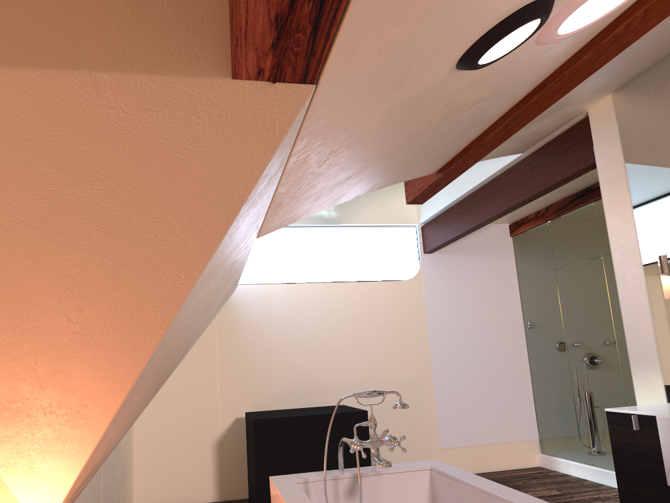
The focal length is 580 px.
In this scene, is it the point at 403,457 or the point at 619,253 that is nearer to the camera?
the point at 619,253

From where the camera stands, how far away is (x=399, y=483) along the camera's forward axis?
102 inches

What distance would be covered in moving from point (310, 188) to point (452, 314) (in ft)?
14.8

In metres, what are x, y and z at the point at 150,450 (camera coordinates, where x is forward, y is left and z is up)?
(5.10, 1.63, -1.54)

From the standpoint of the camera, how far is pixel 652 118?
2919 mm

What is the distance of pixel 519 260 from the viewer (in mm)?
6123

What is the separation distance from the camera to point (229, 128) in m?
0.92

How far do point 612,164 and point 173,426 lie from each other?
4.07 meters

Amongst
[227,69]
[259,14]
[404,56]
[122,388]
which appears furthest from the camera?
[122,388]

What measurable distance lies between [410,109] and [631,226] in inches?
84.7

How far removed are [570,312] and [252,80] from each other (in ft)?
16.5

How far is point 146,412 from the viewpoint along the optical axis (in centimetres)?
514

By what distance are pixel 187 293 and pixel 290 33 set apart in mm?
637

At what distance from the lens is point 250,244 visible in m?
1.85

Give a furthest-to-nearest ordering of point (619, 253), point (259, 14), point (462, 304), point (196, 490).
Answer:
point (462, 304), point (196, 490), point (619, 253), point (259, 14)

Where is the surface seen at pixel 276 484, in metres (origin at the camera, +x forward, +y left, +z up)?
(2.43, 0.25, -0.88)

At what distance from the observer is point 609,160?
3.24 m

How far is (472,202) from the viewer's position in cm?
490

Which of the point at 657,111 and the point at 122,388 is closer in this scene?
the point at 122,388

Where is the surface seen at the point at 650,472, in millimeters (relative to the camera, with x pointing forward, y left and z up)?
(2520, -1369, -859)

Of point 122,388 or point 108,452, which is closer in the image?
point 122,388

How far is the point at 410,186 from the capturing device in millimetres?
3343

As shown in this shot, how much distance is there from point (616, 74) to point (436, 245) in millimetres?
3026
